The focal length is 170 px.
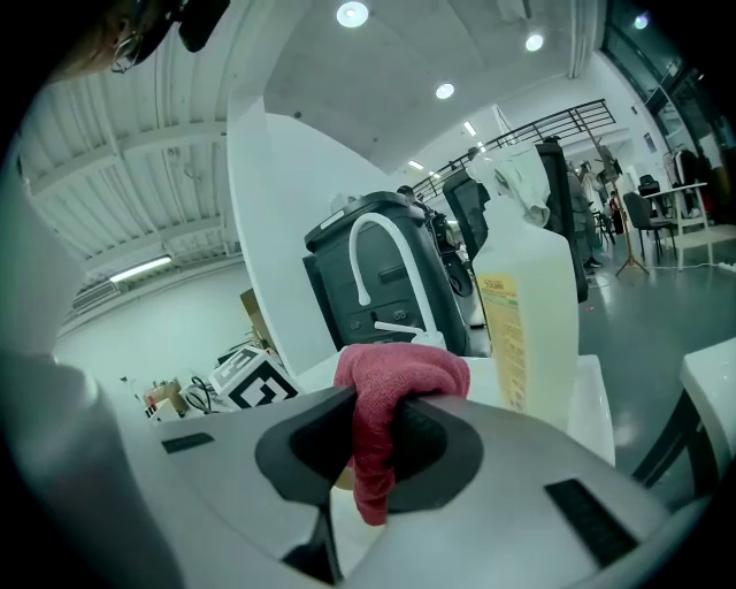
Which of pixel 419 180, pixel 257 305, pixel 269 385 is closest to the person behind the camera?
pixel 269 385

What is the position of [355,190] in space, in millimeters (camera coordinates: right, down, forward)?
(-240, -1629, 2402)

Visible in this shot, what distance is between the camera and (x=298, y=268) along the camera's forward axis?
0.82 metres

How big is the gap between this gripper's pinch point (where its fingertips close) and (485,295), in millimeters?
165

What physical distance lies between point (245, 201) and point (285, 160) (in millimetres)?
1679

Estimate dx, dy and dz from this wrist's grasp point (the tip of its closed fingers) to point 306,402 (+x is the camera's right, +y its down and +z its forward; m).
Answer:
(-0.024, -0.003, -0.034)

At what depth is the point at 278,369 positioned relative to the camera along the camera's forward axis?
0.532 feet

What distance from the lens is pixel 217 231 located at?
237.2 centimetres

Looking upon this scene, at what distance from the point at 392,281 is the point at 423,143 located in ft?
20.19

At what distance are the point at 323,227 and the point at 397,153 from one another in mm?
5895

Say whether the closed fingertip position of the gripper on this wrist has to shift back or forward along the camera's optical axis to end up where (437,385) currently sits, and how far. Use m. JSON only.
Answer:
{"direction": "back", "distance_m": 0.023}

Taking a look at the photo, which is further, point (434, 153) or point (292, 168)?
point (434, 153)

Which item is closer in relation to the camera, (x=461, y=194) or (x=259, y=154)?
(x=461, y=194)

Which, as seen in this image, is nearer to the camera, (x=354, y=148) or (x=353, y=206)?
(x=353, y=206)

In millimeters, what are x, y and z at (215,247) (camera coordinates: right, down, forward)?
(-3105, -985, 2713)

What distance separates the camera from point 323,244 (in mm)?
793

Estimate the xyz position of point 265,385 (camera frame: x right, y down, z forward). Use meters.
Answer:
(-0.105, 0.087, 0.145)

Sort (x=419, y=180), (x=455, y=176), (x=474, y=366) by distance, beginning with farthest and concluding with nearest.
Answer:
(x=419, y=180) → (x=455, y=176) → (x=474, y=366)

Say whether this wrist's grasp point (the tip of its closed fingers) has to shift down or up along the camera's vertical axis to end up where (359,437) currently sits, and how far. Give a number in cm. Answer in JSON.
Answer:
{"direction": "down", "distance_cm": 2.6}

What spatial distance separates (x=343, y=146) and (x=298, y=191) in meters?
1.63

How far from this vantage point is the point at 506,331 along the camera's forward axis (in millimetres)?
152

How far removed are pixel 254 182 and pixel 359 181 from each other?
224.7cm

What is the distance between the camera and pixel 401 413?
80mm

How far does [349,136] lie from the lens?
3.76m

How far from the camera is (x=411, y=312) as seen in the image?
0.68 meters

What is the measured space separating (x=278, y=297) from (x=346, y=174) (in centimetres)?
250.0

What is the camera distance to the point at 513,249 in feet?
0.41
